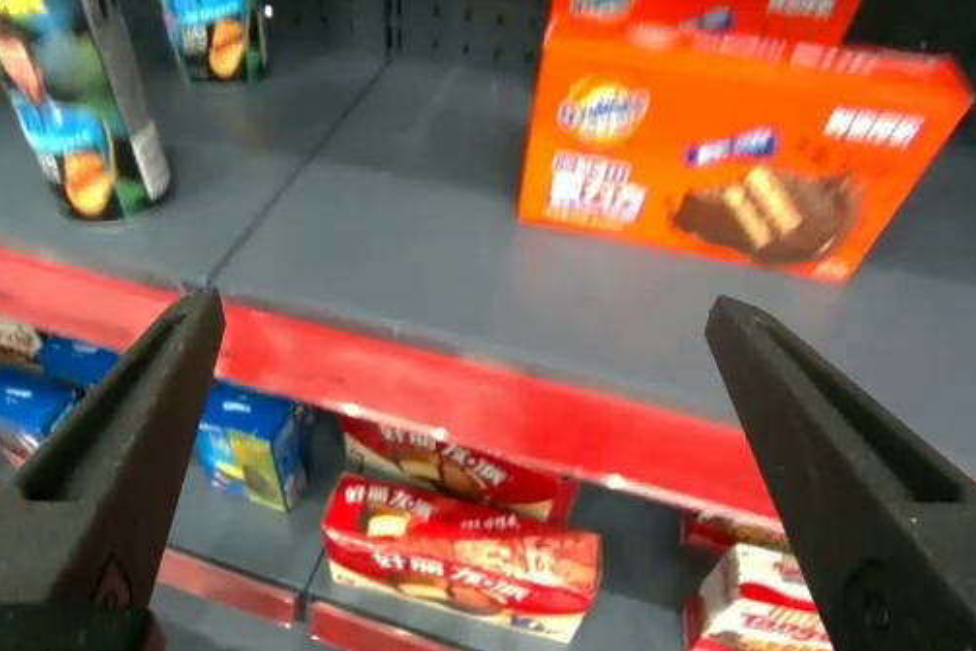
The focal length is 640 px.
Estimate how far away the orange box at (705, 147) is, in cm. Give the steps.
True size: about 17.5 cm
Endpoints: (532, 128), (920, 172)
Apparent size = sqrt((920 - 532)^2 + (172 - 128)^2) = 390 px
Depth = focal length * true size / apparent size = 640 * 17.5 / 390 = 28.7 cm
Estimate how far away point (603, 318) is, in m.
0.31
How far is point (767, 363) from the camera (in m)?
0.10
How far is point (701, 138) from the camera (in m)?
0.30
